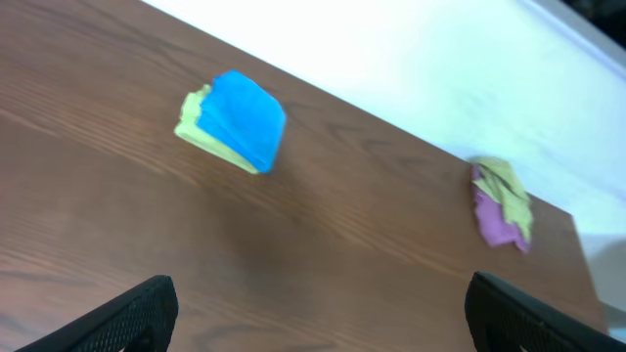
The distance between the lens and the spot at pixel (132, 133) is 517 mm.
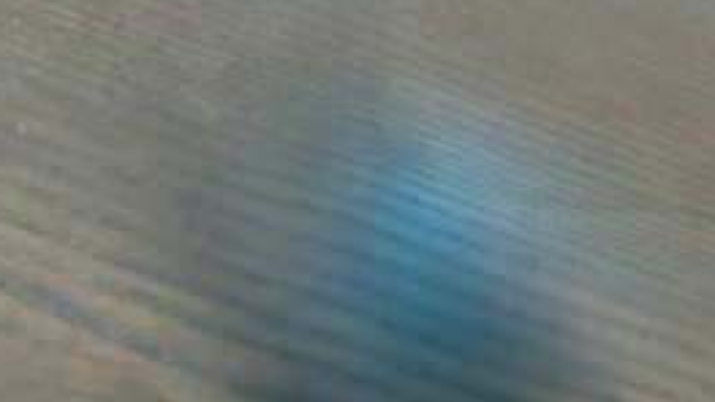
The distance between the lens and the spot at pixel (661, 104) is 254 mm.
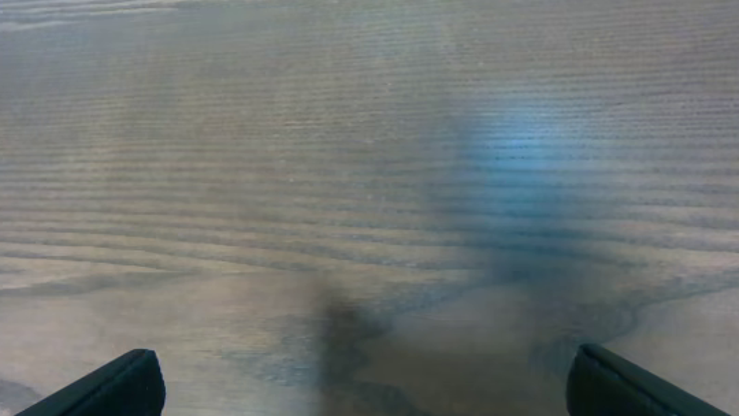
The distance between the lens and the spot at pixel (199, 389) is 177 mm.
